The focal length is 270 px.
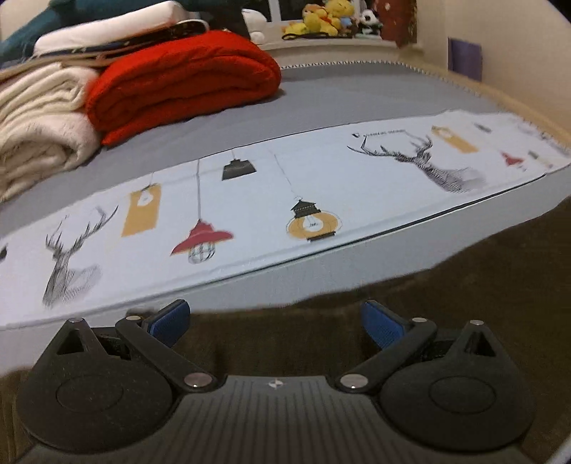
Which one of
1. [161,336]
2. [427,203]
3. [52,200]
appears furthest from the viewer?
[52,200]

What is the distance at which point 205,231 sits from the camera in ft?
1.055

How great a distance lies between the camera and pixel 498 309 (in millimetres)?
150

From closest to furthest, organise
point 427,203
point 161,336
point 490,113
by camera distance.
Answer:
point 161,336 < point 427,203 < point 490,113

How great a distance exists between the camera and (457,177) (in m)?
0.340

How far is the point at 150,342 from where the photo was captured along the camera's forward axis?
0.077 m

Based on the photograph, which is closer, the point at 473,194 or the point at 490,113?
the point at 473,194

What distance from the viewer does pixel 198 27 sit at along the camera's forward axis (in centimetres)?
59.1

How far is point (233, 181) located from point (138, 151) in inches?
13.91

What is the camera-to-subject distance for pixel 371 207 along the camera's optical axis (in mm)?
314

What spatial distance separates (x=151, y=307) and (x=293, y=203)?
0.211 metres

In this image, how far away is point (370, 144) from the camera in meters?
0.435

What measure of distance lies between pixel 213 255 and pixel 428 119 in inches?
22.46

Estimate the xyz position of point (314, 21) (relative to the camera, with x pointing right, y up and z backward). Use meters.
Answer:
(0.206, 1.196, -1.088)

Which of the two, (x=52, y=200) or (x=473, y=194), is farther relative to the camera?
(x=52, y=200)

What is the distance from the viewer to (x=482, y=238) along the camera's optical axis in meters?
0.251

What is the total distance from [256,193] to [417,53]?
1.473 metres

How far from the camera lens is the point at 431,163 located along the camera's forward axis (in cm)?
37.4

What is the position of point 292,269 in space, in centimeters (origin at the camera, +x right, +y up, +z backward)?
(1.5, -3.0, -26.3)

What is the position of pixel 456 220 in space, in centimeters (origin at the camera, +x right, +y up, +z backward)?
(22.4, 2.3, -27.7)

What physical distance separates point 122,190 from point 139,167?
85mm

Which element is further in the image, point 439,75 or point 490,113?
point 439,75

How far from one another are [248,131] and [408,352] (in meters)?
0.548
